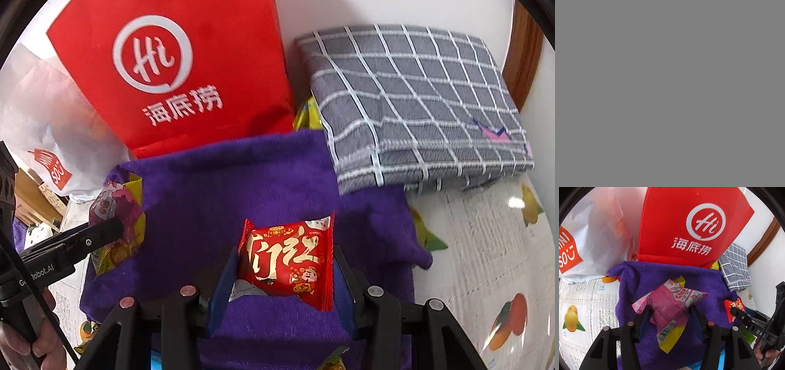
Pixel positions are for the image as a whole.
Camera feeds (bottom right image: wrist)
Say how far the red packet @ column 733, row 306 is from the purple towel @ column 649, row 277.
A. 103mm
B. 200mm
B
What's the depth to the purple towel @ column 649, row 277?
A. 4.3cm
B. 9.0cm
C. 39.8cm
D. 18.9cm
D
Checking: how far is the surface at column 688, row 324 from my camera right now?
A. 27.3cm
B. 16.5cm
B
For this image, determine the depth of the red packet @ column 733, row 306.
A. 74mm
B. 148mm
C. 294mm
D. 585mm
B
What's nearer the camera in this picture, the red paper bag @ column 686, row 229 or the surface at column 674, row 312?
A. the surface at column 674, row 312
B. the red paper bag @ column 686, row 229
A
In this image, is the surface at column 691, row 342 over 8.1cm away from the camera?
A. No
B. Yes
B
